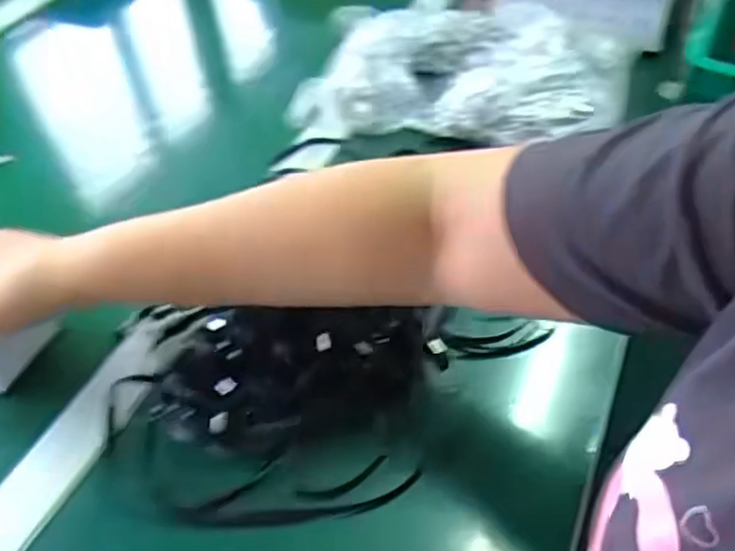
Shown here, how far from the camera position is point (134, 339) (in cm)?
51.1

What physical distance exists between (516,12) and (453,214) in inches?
17.31

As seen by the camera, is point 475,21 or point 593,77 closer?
point 593,77

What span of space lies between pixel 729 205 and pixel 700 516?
114 mm

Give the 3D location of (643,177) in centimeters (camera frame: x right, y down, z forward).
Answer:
(11.4, -4.0, 26.5)

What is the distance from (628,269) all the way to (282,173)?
1.273 ft

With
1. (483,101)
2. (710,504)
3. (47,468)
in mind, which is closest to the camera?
(710,504)

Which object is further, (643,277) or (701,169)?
(643,277)

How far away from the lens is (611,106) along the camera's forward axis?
23.90 inches

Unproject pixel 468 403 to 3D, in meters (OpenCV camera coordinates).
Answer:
(0.071, 0.088, 0.455)

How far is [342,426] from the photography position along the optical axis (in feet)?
1.47

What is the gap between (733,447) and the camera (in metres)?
0.22

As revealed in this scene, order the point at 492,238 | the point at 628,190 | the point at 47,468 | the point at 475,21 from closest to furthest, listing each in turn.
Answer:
the point at 628,190 → the point at 492,238 → the point at 47,468 → the point at 475,21

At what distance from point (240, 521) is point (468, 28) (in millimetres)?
527

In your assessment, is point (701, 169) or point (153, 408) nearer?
point (701, 169)

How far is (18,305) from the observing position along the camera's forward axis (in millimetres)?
414

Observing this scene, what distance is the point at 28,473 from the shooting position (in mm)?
433

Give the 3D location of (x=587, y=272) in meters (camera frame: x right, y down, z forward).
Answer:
(0.101, -0.002, 0.295)

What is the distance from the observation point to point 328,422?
44.8 centimetres

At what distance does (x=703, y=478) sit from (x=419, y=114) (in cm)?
47.8

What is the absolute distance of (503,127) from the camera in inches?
24.01

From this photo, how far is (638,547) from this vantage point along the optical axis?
0.24 m

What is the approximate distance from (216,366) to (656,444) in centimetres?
30.4
